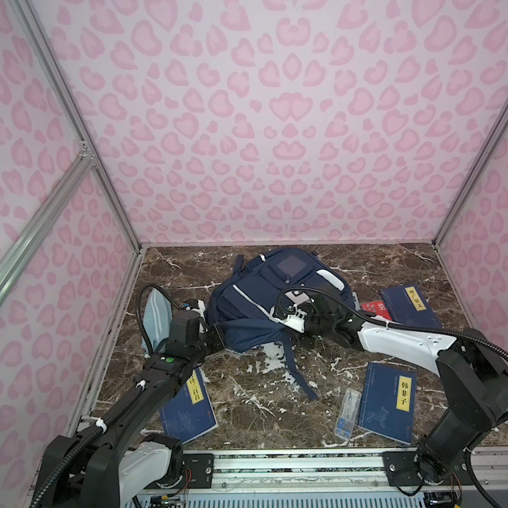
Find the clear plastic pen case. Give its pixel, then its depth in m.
(350, 403), 0.847 m
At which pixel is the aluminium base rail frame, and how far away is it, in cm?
(261, 478), 74.1 cm
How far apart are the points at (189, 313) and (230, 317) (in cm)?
22.5
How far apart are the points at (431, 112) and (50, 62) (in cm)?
99.9
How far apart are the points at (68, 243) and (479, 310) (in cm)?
128.1
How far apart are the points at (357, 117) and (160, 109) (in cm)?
56.0
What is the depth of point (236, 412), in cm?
83.7
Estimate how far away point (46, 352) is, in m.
0.80
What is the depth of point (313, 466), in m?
0.77
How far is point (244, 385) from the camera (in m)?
0.89
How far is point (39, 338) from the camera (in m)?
0.77
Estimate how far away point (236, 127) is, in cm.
93.3
